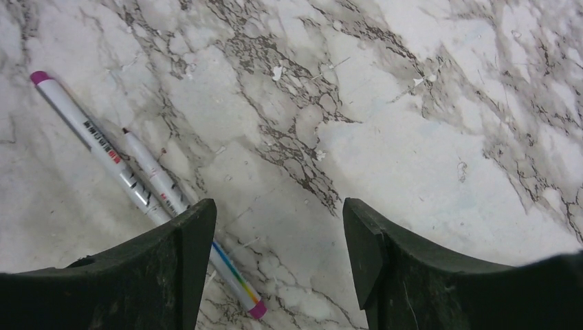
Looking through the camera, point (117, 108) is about 17cm away.
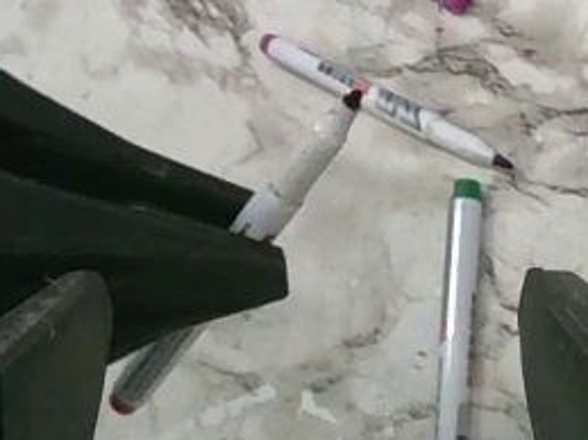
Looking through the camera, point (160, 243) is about 20cm away.
